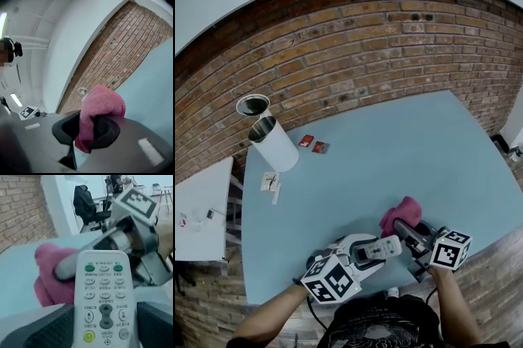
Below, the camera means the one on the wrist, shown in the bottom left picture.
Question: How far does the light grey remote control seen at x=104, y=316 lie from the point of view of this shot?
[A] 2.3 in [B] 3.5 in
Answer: [B] 3.5 in

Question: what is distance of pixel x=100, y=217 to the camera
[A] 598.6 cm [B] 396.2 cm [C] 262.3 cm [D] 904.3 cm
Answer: [C] 262.3 cm

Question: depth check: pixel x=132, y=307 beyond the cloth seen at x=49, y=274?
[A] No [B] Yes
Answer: [A] No

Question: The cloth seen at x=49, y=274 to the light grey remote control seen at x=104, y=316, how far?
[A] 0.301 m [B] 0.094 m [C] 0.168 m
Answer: [B] 0.094 m

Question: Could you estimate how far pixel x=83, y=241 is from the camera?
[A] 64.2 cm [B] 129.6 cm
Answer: [A] 64.2 cm

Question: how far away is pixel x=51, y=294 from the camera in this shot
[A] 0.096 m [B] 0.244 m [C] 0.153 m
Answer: [C] 0.153 m

